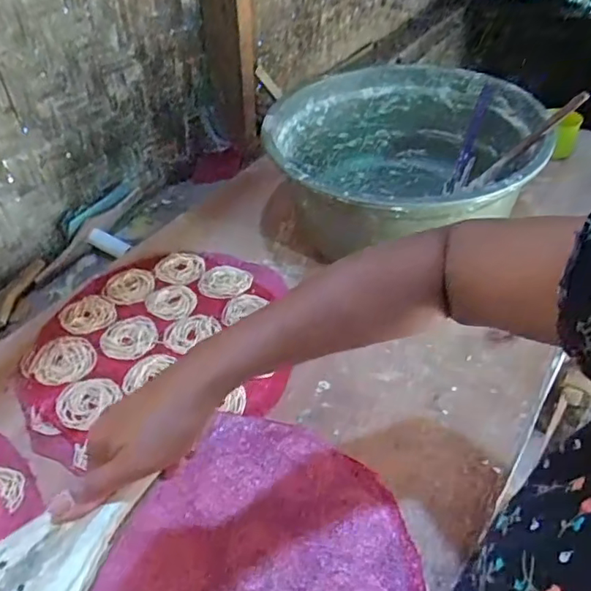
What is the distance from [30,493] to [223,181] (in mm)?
748

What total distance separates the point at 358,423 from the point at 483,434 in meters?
0.138

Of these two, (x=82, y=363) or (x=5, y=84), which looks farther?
(x=5, y=84)

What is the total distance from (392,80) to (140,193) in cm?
52.2

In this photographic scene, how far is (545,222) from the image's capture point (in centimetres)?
39.2

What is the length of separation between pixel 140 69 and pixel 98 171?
0.204m

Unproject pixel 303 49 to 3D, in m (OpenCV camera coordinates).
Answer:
(0.018, -0.586, 1.318)

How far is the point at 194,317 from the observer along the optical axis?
0.766m

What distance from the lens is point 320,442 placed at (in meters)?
0.602

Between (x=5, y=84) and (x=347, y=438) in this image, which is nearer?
(x=347, y=438)

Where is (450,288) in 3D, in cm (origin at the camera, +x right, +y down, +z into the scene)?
(11.8, -0.5, 42.2)

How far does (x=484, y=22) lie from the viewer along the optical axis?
175.0 centimetres

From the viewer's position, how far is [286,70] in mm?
1295

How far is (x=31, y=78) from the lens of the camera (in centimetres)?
87.0

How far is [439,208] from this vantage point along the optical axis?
0.674 meters

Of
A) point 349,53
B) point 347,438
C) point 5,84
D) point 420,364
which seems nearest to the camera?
point 347,438

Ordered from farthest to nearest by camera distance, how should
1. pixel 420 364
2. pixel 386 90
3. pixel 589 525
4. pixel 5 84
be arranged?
1. pixel 386 90
2. pixel 5 84
3. pixel 420 364
4. pixel 589 525

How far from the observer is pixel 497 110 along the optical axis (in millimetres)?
879

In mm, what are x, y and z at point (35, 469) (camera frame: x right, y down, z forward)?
(-284, 191, 605)

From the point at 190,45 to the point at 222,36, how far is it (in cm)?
8.3

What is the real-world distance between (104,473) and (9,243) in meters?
0.707

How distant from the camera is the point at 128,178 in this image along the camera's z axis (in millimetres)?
1094

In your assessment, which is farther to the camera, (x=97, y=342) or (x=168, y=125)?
(x=168, y=125)
